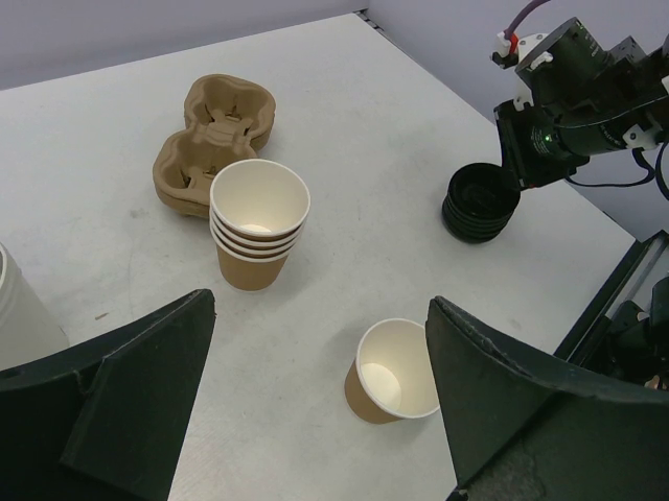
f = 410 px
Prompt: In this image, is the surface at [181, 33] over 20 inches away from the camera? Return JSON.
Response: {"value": true}

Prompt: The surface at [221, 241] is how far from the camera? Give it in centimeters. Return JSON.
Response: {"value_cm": 37.3}

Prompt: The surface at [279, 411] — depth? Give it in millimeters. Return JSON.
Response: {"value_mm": 393}

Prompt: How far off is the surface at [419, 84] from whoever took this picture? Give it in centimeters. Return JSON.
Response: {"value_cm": 77.3}

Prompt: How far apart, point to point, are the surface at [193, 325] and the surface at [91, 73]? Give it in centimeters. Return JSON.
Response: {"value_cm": 60.6}

